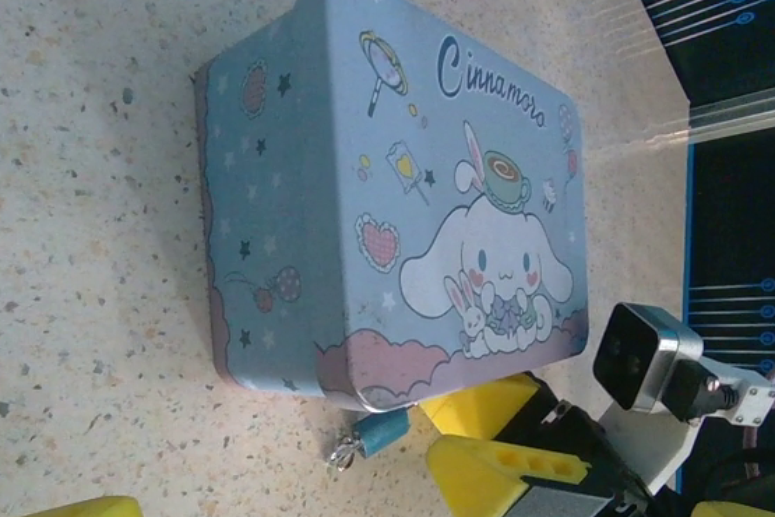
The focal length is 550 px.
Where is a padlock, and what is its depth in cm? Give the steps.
Location: (379, 432)
Endpoints: (360, 419), (376, 451)
Apparent size = √((376 − 360)² + (451 − 419)²) = 36 px
True size ≈ 1.7 cm
Depth = focal length × true size ÷ apparent size = 550 × 1.7 ÷ 36 = 26.0 cm
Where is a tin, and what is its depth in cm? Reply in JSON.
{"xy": [379, 203], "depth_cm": 16.2}
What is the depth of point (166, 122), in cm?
18.9
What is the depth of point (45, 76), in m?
0.16
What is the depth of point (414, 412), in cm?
29.0
